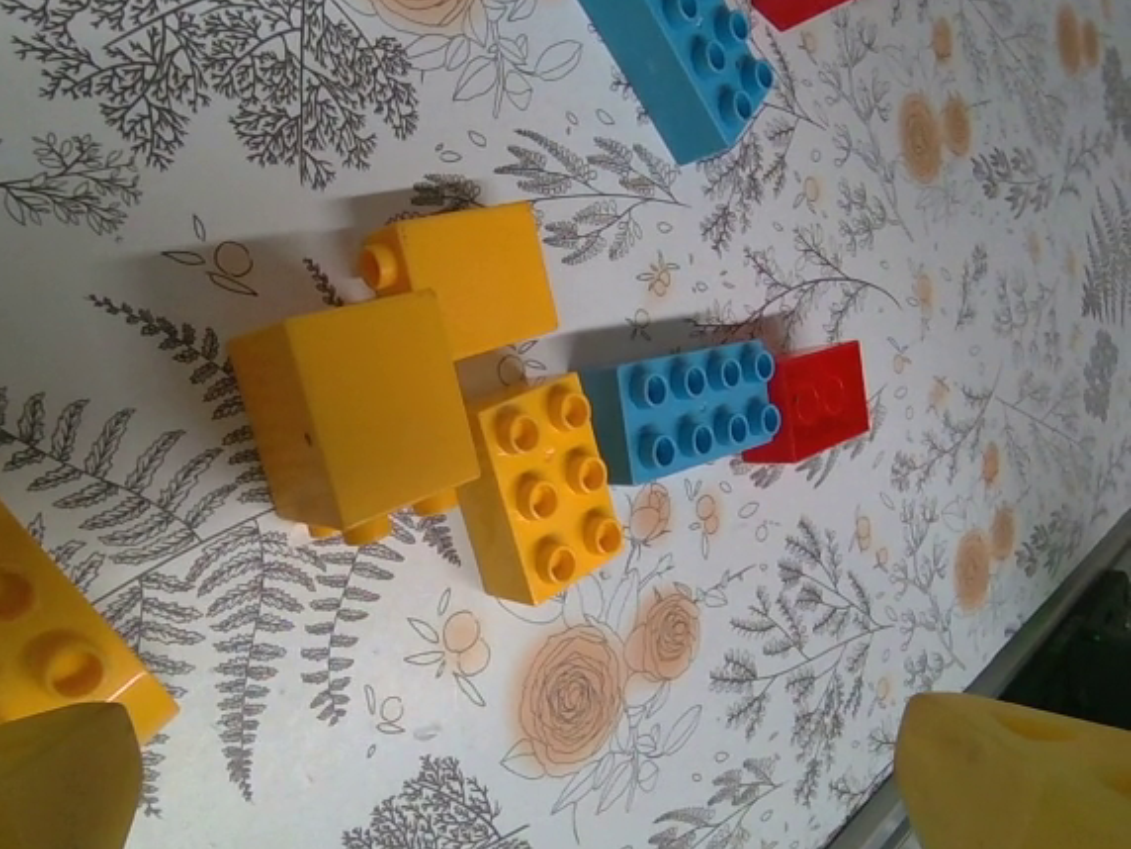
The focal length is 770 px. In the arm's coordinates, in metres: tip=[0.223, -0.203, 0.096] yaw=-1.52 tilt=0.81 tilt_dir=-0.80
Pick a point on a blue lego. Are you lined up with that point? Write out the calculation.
Blue lego: pixel (667, 414)
Spot straight below the gripper: (268, 633)
Gap right in the image ≈ 0.102 m
Gap up in the image ≈ 0.049 m
Image right, in the arm's axes = (cos(yaw), sin(yaw)) = (cos(-1.52), sin(-1.52)) = (0.051, -0.999)
Image up, in the arm's axes = (-sin(yaw), cos(yaw)) = (0.999, 0.051)
Move = gap right × image right + gap up × image up = 0.102 × (0.051, -0.999) + 0.049 × (0.999, 0.051) = (0.054, -0.099) m
Target = tip + move = (0.223, -0.203) + (0.054, -0.099) = (0.277, -0.302) m
Distance to move = √(0.054² + (-0.099)²) = 0.113 m
Lined up (within 0.02 m)? 0.113 ≥ 0.02, so no
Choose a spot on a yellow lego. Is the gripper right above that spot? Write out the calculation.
Yellow lego: pixel (479, 256)
Spot straight below the gripper: (268, 633)
Gap right in the image ≈ 0.041 m
Gap up in the image ≈ 0.081 m
Image right, in the arm's axes = (cos(yaw), sin(yaw)) = (cos(-1.52), sin(-1.52)) = (0.051, -0.999)
Image up, in the arm's axes = (-sin(yaw), cos(yaw)) = (0.999, 0.051)
Move = gap right × image right + gap up × image up = 0.041 × (0.051, -0.999) + 0.081 × (0.999, 0.051) = (0.083, -0.037) m
Target = tip + move = (0.223, -0.203) + (0.083, -0.037) = (0.306, -0.240) m
Distance to move = √(0.083² + (-0.037)²) = 0.091 m
Lined up (within 0.02 m)? 0.091 ≥ 0.02, so no
